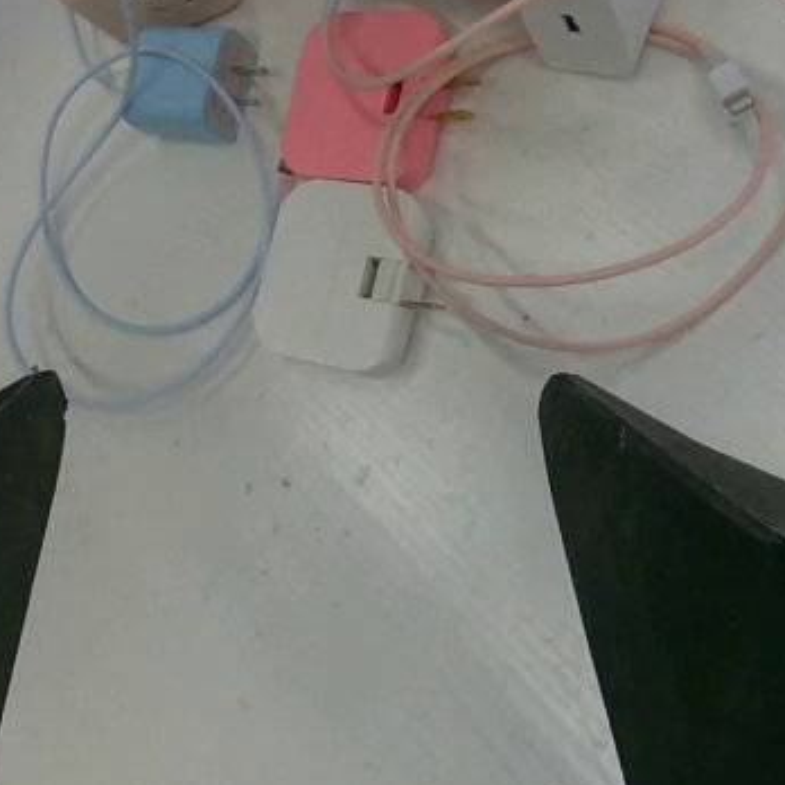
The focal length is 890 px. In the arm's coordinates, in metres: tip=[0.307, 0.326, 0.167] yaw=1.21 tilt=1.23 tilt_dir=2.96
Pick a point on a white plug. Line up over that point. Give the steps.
White plug: pixel (339, 298)
Going straight down, the gripper lands at: (526, 478)
Offset right in the image ≈ -0.055 m
Offset up in the image ≈ 0.061 m
Image right, in the arm's axes = (cos(yaw), sin(yaw)) = (cos(1.21), sin(1.21)) = (0.353, 0.936)
Image up, in the arm's axes = (-sin(yaw), cos(yaw)) = (-0.936, 0.353)
Move = offset right × image right + offset up × image up = -0.055 × (0.353, 0.936) + 0.061 × (-0.936, 0.353) = (-0.077, -0.030) m
New position = tip + move = (0.307, 0.326) + (-0.077, -0.030) = (0.230, 0.296) m
Length of the move = √((-0.077)² + (-0.030)²) = 0.083 m
Lined up already (within 0.02 m)? 0.083 ≥ 0.02, so no
